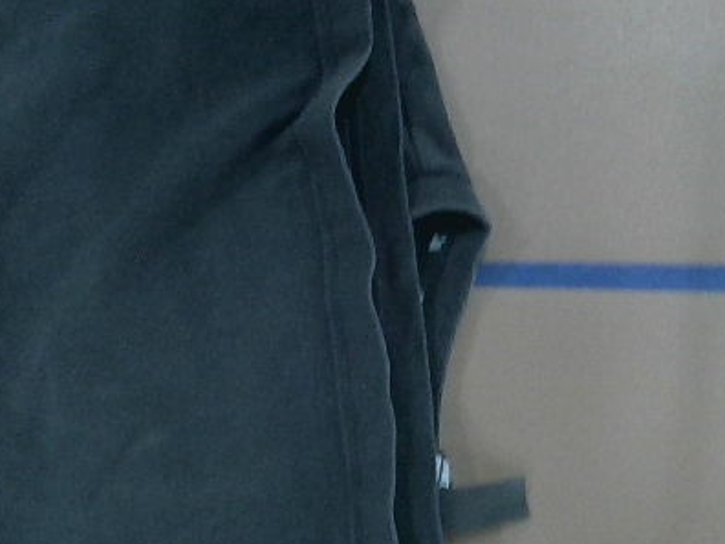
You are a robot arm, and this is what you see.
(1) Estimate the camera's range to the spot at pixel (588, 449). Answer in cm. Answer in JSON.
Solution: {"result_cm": 30.8}
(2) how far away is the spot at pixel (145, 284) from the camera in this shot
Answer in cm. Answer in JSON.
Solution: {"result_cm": 34.1}
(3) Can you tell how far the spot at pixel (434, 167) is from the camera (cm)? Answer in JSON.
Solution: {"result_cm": 31.5}
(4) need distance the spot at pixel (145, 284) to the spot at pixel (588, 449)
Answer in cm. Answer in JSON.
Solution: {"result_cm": 18.3}
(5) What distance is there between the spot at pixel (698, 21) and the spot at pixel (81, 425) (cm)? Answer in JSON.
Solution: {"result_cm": 28.0}
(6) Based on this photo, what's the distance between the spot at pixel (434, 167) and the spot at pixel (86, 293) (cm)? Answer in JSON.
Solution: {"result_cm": 15.1}
